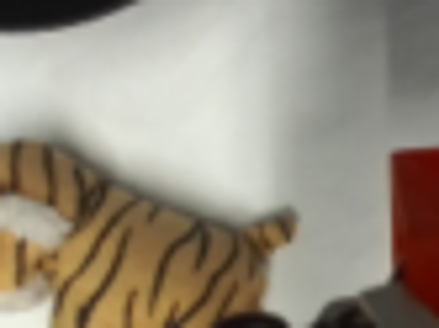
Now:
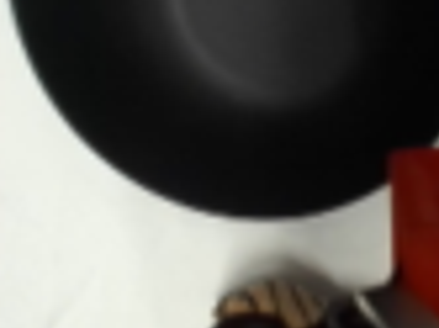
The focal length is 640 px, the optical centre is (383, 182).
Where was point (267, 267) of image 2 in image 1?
[35, 130]
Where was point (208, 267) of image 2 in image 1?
out of view
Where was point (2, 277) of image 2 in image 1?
out of view
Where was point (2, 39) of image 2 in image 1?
out of view
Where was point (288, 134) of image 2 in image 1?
out of view
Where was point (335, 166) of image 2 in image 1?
out of view
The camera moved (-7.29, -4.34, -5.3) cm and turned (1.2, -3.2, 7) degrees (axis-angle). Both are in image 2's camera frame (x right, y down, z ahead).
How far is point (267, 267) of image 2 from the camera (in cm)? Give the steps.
Same point in image 1: (35, 130)
Lens distortion: small
Corrected for the turn = (35, 130) rotated by (-1.2, 3.2, -7) degrees = (77, 184)
Shift in x = 77 − 267 = -190 px
Pixels from centre = 77 − 383 = -306 px
Depth = (focal length × move right − pixels from centre × move ahead) / shift = (640 × (-7.29) − (-306) × (-5.3)) / (-190) = (-4665.6 − 1621.8) / (-190) = -6287.4 / (-190) = 33.1 cm
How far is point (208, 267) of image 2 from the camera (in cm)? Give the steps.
Same point in image 1: out of view, so can't triangulate
Depth by eye ≈ 33.3 cm
